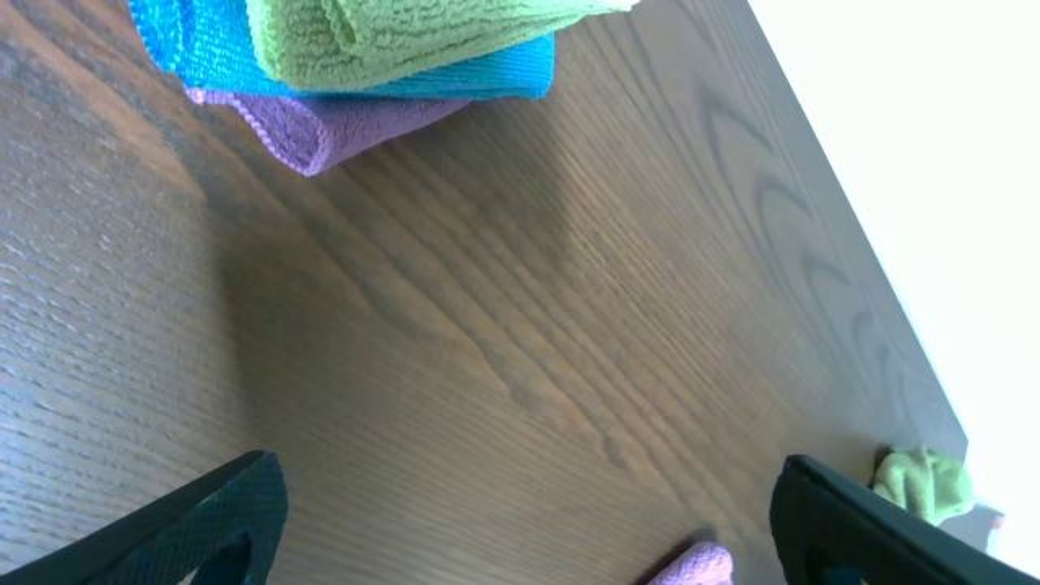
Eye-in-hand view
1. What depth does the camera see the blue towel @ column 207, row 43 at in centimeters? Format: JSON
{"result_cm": 13.2}
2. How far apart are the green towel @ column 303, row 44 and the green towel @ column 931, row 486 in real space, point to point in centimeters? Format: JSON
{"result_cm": 71.3}
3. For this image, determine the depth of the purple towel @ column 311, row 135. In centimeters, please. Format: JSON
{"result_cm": 18.4}
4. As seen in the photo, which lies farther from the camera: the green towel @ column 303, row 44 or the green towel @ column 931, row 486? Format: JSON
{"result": "green towel @ column 931, row 486"}
